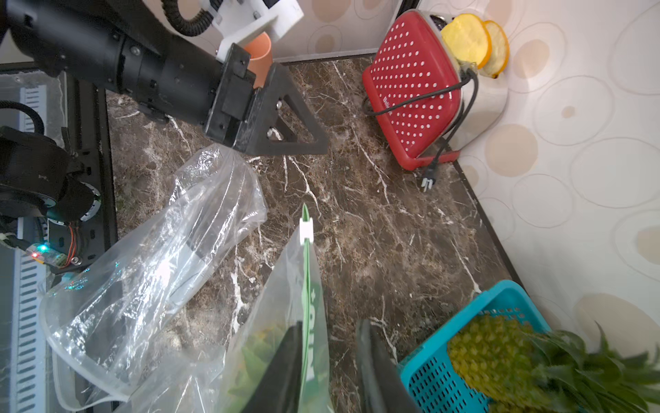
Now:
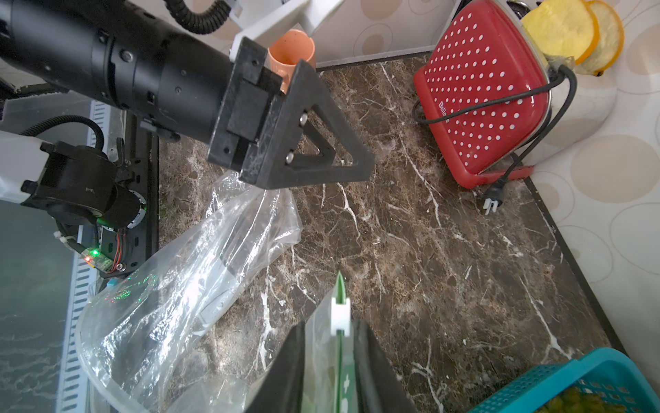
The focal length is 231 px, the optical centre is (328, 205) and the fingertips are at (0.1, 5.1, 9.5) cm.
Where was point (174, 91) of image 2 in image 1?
[173, 80]
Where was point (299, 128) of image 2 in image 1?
[276, 111]
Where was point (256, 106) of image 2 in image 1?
[243, 94]
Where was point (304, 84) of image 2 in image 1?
[279, 79]
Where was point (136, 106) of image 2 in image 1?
[138, 91]
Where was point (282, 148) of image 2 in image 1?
[264, 125]
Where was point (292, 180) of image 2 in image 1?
[271, 150]
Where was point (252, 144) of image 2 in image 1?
[243, 121]
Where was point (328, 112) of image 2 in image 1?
[296, 100]
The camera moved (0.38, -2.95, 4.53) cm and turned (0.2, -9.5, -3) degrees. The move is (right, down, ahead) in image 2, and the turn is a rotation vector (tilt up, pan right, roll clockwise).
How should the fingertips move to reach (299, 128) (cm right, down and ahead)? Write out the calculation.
Same point in image 1: (276, 111)
Lens distortion: small, but non-square pixels can throw off triangulation
Estimated depth ≈ 13.0 cm
Right of the camera ≈ -1.6 cm
Down from the camera ≈ -4.0 cm
From the fingertips = (right, down, depth) - fingertips = (-1.6, -4.0, 13.0) - (0.1, 5.1, 9.5) = (-1.7, -9.1, 3.5) cm
Between the fingers? no
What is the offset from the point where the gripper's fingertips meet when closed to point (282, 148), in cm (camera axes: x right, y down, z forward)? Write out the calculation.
Same point in image 1: (264, 125)
Lens distortion: small, but non-square pixels can throw off triangulation
Estimated depth ≈ 12.7 cm
Right of the camera ≈ -2.5 cm
Down from the camera ≈ -2.9 cm
From the fingertips = (right, down, depth) - fingertips = (-2.5, -2.9, 12.7) - (0.1, 5.1, 9.5) = (-2.6, -8.0, 3.2) cm
Between the fingers? no
